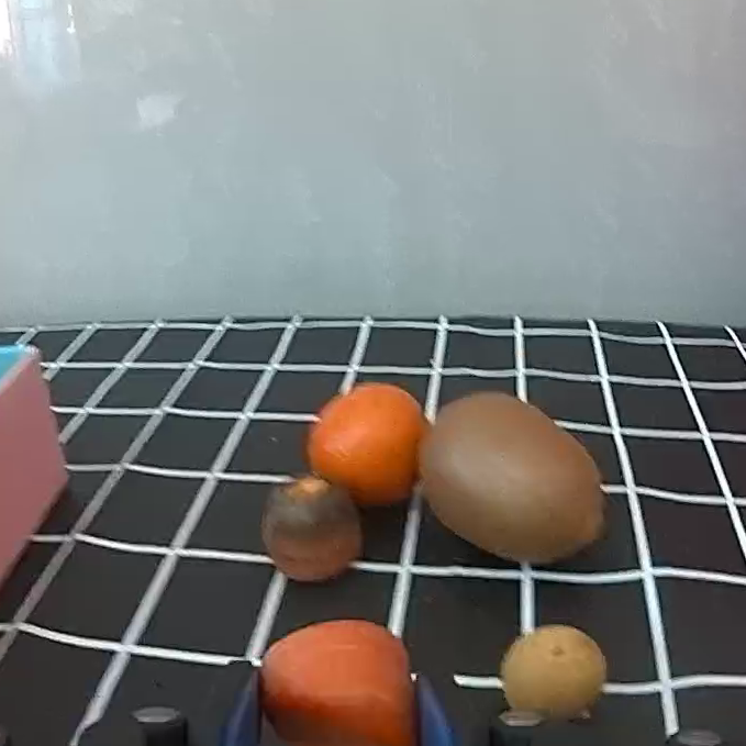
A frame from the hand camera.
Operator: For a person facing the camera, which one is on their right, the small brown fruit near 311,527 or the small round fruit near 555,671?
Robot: the small brown fruit
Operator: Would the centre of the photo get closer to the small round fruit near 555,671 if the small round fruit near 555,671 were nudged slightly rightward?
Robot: no
